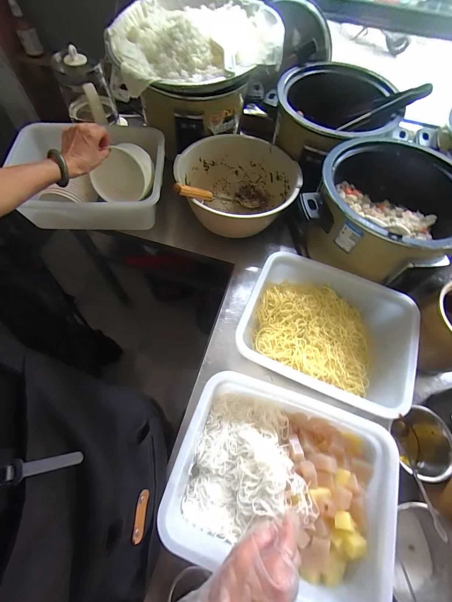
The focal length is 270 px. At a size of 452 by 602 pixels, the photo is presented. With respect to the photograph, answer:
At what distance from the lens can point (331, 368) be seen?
574 mm

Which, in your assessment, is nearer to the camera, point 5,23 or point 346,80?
point 346,80

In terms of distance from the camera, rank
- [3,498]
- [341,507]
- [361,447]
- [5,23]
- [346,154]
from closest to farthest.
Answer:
[3,498] < [341,507] < [361,447] < [346,154] < [5,23]

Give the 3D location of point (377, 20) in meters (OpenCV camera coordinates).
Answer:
(0.399, -0.741, 0.721)

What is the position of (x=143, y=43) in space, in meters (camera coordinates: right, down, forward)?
(-0.196, -0.615, 0.652)

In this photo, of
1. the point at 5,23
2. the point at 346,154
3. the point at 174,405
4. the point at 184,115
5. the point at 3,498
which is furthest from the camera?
the point at 174,405

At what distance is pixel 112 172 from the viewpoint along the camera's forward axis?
28.02 inches

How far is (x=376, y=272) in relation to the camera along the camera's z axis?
590mm

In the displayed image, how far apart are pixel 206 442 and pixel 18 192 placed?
52.4cm

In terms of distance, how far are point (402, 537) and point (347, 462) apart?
177mm

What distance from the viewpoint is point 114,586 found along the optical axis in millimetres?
322

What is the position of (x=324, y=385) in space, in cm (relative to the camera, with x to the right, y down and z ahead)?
(18.0, 15.4, 49.7)

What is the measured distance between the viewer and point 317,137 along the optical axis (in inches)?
27.11

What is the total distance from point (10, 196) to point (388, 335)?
2.490 feet

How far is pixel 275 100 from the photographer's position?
2.747ft

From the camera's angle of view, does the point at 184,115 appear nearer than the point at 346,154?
No

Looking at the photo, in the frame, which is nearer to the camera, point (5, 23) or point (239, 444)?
point (239, 444)

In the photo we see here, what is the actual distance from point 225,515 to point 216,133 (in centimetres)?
91.0

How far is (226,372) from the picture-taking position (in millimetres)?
489

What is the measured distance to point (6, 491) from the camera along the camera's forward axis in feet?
0.562

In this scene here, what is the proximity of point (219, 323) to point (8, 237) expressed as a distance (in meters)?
0.768

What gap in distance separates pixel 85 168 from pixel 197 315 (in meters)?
1.136

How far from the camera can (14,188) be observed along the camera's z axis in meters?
0.429
